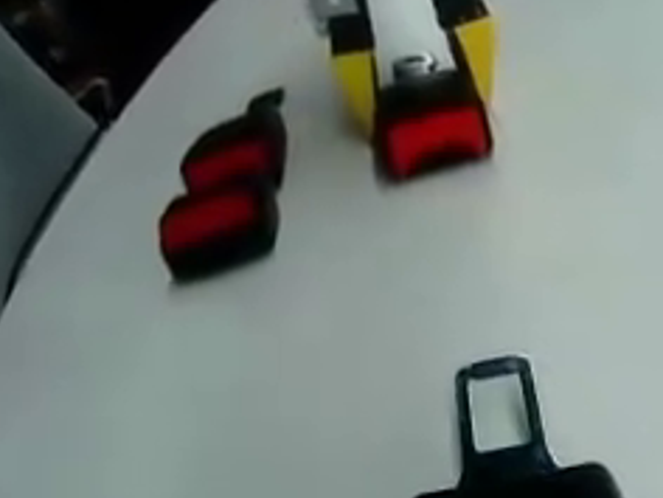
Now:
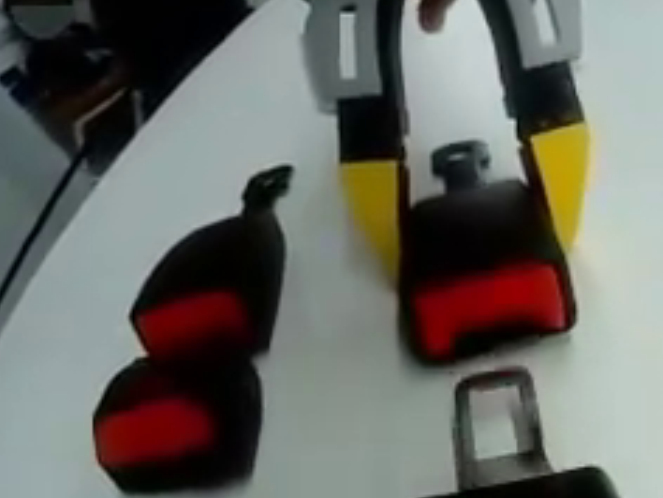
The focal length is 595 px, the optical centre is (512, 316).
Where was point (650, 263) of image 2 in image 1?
[550, 117]
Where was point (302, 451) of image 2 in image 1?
[312, 239]
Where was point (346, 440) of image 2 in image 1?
[343, 228]
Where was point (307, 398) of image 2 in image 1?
[314, 212]
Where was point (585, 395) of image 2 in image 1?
[502, 185]
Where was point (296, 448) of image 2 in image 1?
[308, 238]
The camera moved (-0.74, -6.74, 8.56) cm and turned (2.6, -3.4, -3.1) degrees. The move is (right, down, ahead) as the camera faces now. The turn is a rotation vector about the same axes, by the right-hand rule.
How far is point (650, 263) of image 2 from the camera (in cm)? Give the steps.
Same point in image 1: (550, 117)
Lens distortion: too large to triangulate
Depth ≈ 20.8 cm
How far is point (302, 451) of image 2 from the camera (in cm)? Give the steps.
Same point in image 1: (312, 239)
Lens distortion: too large to triangulate
Depth ≈ 16.8 cm
